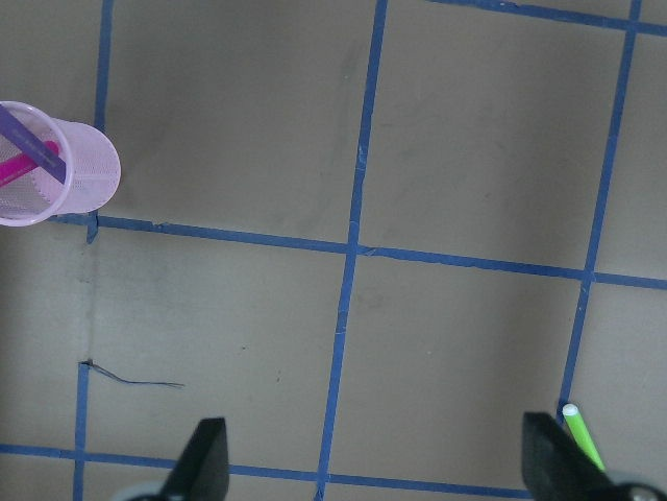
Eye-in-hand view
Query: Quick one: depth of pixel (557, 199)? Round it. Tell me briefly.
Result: 47 cm or so.
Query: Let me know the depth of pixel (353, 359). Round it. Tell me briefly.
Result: Estimated at 49 cm.
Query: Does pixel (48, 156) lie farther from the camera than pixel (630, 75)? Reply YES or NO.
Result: NO
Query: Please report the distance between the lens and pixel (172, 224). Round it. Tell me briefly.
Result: Approximately 46 cm.
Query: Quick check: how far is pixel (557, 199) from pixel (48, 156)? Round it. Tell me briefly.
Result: Approximately 45 cm.
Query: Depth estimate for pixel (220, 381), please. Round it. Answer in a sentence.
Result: That's 48 cm.
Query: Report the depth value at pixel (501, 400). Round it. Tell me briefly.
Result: Close to 50 cm.
